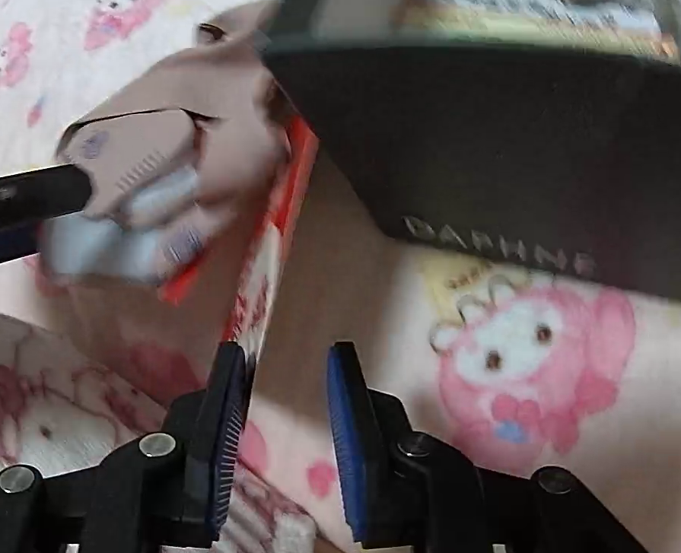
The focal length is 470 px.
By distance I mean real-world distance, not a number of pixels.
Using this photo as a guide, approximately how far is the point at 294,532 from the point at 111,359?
0.126 metres

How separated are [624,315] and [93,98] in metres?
0.319

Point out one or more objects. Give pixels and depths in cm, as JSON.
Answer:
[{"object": "black box", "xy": [596, 155], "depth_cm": 9.2}]

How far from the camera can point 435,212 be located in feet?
0.498

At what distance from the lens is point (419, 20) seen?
15.7cm

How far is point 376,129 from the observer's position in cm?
11.5

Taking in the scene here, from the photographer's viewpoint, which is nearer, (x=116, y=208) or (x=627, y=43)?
(x=627, y=43)

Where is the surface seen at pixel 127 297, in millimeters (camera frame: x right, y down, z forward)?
(-106, 12, 218)

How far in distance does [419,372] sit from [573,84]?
123 millimetres

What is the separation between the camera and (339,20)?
0.115 meters

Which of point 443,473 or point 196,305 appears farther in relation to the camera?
point 196,305

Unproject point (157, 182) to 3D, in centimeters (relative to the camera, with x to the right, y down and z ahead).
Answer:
(-6.5, -3.3, 15.7)

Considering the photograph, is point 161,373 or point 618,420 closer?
point 618,420

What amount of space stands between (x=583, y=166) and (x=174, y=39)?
0.253 meters

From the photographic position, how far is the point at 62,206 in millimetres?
148

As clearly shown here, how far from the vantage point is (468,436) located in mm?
163

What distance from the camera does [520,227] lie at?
0.140 metres

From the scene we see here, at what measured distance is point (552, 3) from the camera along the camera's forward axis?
0.141m
